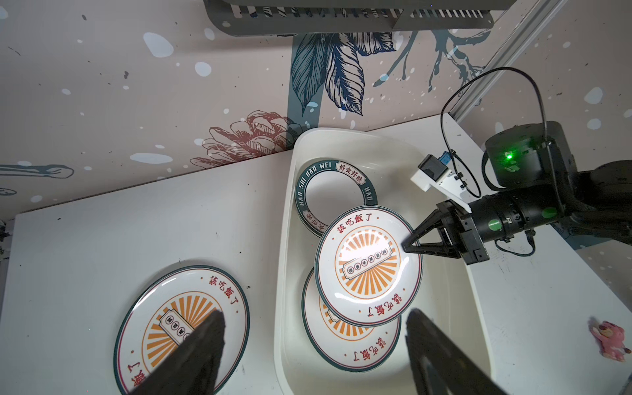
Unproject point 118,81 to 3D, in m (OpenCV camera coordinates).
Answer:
(-0.279, -0.147, 0.316)

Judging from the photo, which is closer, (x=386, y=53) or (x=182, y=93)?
(x=182, y=93)

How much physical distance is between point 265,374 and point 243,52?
18.65 inches

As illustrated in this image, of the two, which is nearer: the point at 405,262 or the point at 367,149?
the point at 405,262

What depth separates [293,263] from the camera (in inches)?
16.45

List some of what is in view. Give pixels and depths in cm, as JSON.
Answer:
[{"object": "plastic bin", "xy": [445, 308], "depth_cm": 40.7}, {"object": "sunburst plate", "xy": [367, 265], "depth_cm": 36.7}]

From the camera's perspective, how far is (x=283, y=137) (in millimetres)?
546

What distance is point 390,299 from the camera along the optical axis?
358 millimetres

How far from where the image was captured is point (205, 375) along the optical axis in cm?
8.0

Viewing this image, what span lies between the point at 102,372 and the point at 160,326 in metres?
0.08

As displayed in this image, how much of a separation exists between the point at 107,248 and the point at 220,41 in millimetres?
372

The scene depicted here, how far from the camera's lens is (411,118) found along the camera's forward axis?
29.01 inches

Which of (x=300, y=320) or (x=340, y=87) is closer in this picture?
(x=300, y=320)

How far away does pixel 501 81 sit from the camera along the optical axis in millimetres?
678

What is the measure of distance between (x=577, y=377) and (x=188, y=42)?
868mm

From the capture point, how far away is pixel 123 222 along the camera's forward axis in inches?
15.96

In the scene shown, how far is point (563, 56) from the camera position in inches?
21.68

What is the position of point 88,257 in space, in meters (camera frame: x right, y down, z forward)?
(-0.376, 0.100, 0.369)
